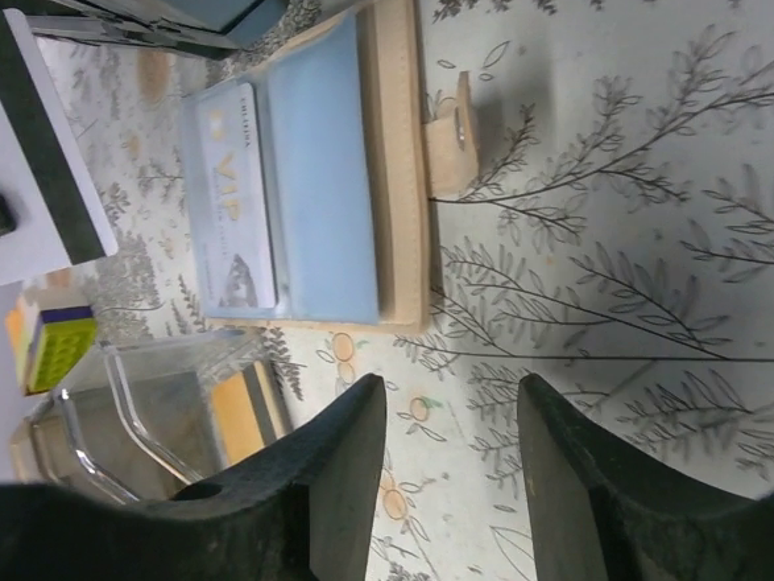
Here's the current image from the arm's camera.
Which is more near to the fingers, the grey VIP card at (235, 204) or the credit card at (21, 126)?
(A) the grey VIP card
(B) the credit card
A
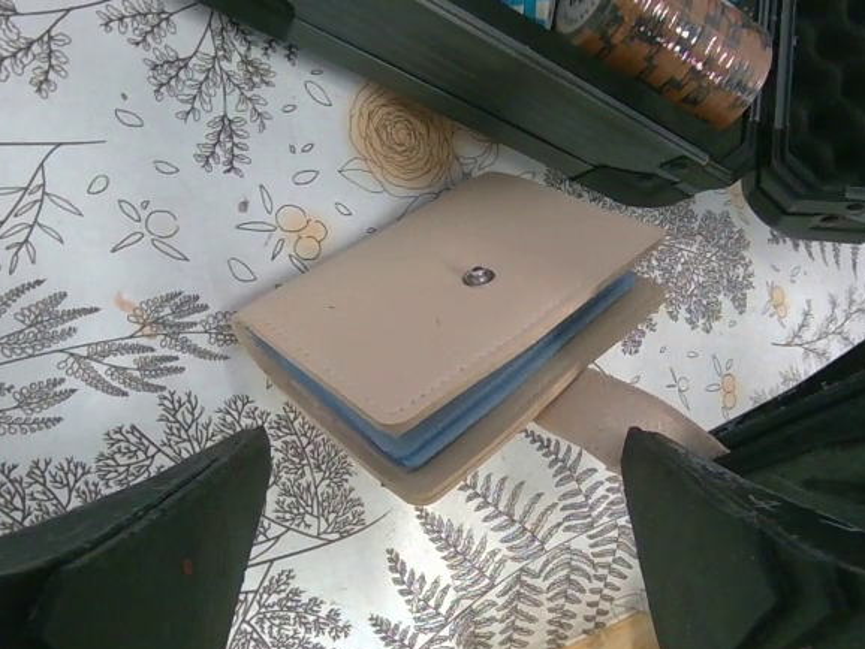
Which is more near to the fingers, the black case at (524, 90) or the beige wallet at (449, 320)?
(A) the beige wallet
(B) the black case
A
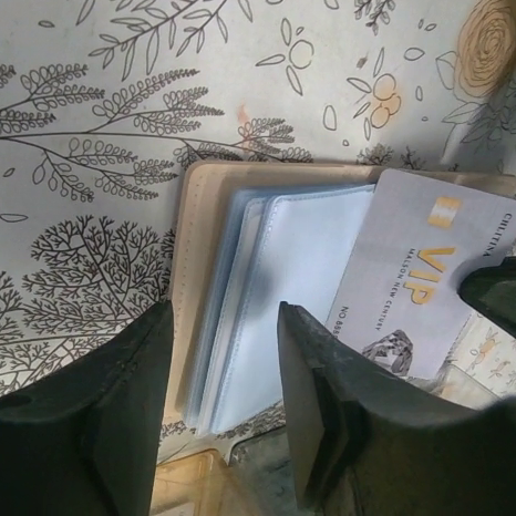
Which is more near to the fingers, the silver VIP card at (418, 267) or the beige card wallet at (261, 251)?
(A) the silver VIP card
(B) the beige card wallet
B
